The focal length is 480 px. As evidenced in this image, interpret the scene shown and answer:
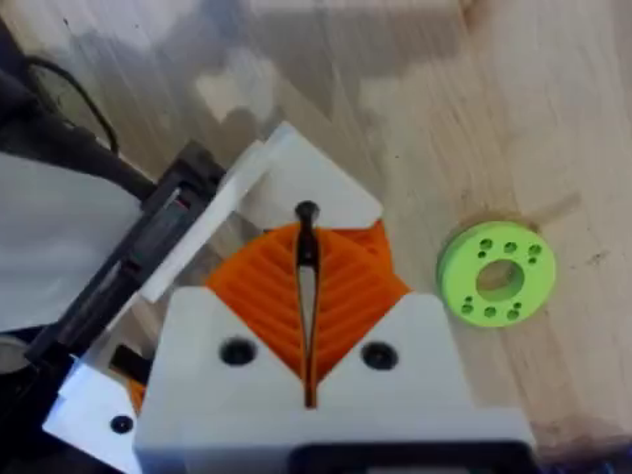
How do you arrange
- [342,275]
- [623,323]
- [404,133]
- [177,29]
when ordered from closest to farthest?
1. [342,275]
2. [177,29]
3. [404,133]
4. [623,323]

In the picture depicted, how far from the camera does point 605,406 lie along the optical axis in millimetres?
451

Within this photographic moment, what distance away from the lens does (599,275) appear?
1.324ft

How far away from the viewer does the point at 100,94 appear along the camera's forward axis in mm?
333

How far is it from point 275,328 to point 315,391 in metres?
0.026

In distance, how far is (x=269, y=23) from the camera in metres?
0.323

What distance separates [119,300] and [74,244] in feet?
0.122

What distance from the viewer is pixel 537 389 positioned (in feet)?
1.448

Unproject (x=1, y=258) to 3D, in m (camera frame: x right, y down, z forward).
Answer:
(-0.092, 0.006, 0.137)

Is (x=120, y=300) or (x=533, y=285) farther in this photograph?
(x=533, y=285)

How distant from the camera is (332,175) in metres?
0.190

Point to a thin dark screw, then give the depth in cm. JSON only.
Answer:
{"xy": [306, 244], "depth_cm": 18.0}

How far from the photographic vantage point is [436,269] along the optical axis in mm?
394

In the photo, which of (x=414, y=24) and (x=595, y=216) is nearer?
(x=414, y=24)

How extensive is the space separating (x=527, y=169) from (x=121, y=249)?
30.5 cm

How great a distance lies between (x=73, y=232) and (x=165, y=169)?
0.679 feet

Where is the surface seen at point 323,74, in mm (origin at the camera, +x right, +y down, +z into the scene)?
(5, -114, 336)

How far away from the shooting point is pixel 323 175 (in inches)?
7.45
